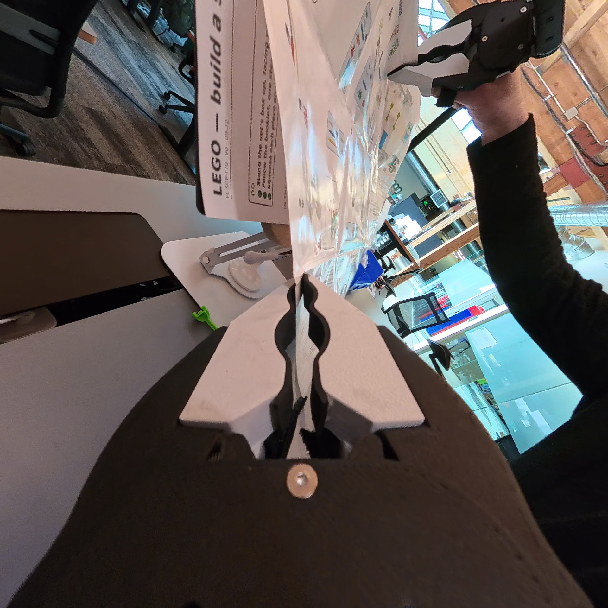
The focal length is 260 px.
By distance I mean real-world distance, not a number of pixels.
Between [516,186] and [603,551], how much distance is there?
0.496 m

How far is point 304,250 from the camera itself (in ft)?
0.441

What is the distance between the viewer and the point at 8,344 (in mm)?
180

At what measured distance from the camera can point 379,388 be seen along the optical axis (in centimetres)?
7.2

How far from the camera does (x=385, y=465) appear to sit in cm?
5.1

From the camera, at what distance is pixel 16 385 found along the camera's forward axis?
17.3cm

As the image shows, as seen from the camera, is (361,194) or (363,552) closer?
(363,552)

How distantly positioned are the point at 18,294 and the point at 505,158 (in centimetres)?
60.7

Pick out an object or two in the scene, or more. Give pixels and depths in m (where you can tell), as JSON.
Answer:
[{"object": "dark sleeve", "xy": [526, 230], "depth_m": 0.423}, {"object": "glossy unfolded instruction sheet", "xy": [332, 138], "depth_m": 0.158}, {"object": "stand", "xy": [230, 108], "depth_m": 0.134}, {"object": "blue bin", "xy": [366, 273]}, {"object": "grey table", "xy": [66, 395], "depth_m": 0.189}]

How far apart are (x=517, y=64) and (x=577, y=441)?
54.1 cm

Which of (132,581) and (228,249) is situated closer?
(132,581)

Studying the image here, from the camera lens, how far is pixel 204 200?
130 millimetres

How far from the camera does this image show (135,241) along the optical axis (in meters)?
0.303

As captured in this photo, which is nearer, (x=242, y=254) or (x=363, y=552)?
(x=363, y=552)

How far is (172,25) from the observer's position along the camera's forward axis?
3213mm

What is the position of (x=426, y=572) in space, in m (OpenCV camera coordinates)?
(0.019, 0.041, 0.039)

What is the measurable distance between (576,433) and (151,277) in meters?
0.666

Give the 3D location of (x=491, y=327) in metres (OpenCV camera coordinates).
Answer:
(2.840, 0.363, 3.868)
